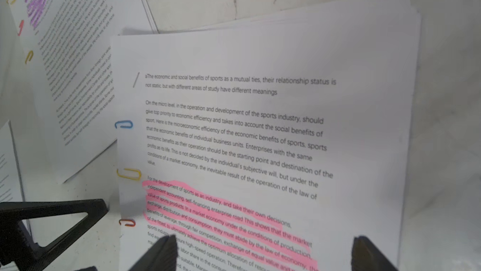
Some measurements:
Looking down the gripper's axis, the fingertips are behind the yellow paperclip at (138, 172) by 4.0 in.
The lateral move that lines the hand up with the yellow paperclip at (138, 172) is 4.3 in left.
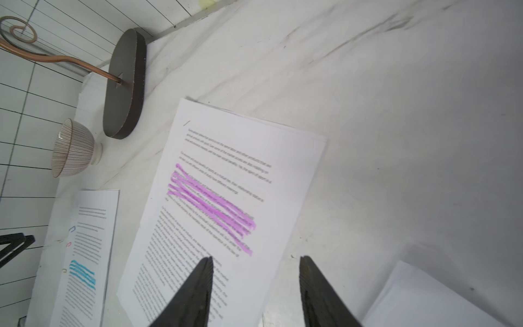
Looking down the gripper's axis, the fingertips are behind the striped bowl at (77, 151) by 10.2 in.
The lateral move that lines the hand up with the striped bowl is 13.5 in left.
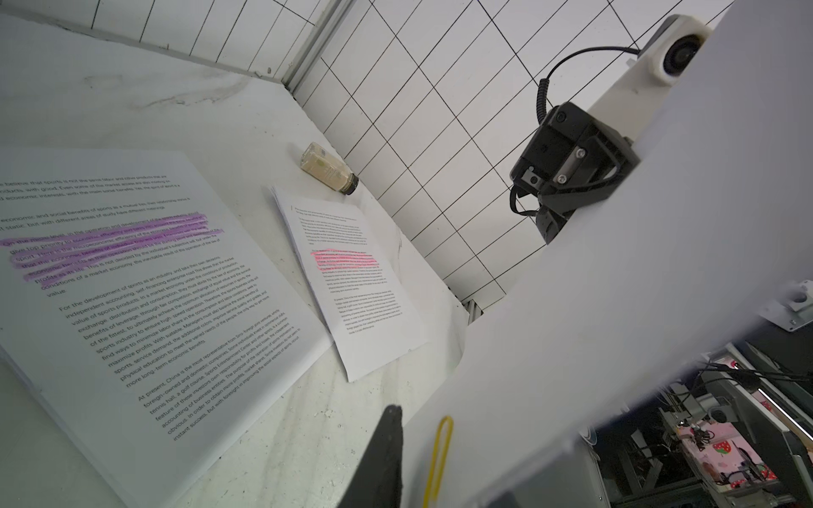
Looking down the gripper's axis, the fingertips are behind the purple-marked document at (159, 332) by 5.0 in.
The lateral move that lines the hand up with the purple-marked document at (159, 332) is 8.8 in left.
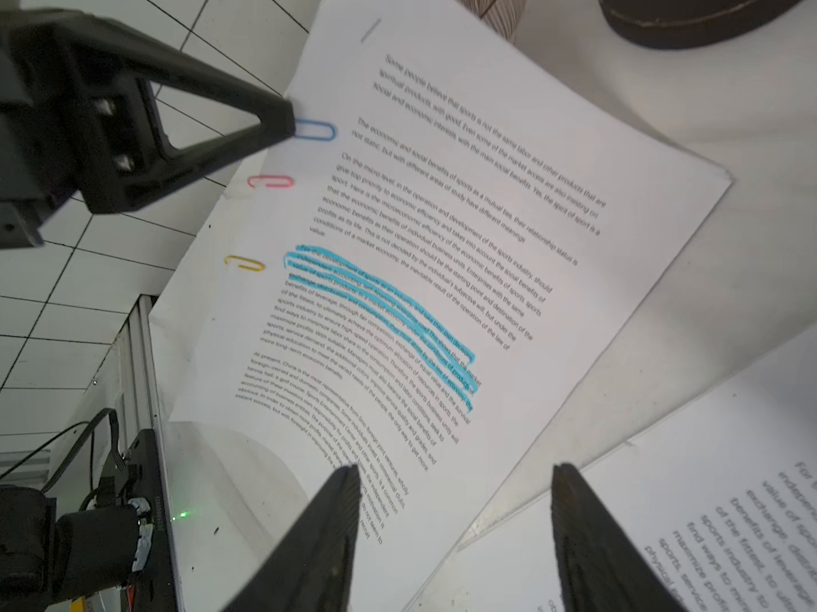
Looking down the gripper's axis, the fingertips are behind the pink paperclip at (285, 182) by 5.7 in.
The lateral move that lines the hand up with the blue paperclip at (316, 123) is 2.8 in left.
